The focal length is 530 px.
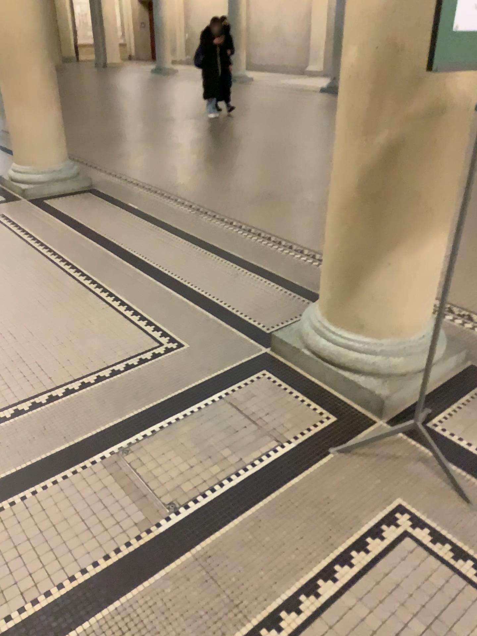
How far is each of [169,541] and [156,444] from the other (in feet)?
1.60

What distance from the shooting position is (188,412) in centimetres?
236

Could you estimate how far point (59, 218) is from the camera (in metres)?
4.71

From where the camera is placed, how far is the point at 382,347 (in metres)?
2.40

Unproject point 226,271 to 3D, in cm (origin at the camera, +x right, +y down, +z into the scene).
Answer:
(-8, -29, 374)

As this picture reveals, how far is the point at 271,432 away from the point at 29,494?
3.19ft

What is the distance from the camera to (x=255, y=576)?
1.64m

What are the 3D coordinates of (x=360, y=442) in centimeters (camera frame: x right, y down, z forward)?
(51, 54, 217)

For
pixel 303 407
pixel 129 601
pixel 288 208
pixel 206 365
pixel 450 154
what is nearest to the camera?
pixel 129 601

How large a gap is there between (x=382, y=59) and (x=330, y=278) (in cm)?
95

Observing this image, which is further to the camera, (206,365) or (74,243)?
(74,243)

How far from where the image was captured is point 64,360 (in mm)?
2721

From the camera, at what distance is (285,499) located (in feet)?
6.29

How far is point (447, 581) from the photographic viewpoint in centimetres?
163

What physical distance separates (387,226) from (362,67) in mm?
612

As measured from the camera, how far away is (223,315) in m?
3.14

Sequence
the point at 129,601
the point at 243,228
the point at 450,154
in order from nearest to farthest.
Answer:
the point at 129,601, the point at 450,154, the point at 243,228

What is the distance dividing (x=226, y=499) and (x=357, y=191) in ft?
4.30

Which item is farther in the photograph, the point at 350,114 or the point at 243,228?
the point at 243,228

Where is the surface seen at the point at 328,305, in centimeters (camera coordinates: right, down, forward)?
(43, -3, 251)

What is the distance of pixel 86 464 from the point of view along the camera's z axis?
2.07m

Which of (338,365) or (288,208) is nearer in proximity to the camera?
(338,365)

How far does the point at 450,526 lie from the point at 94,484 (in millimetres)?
1284
